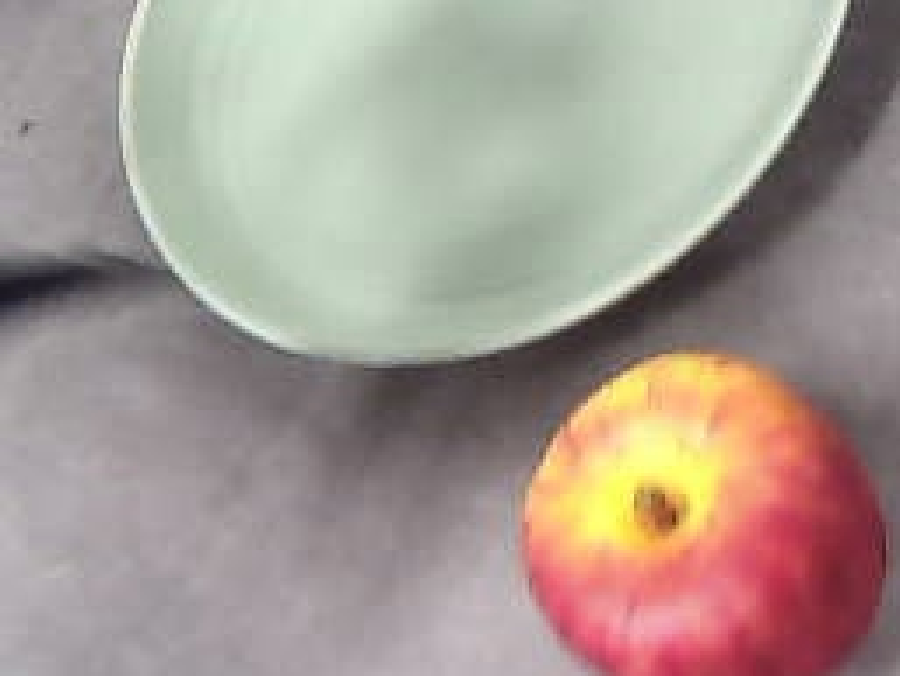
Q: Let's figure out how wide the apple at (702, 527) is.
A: Maybe 71mm.
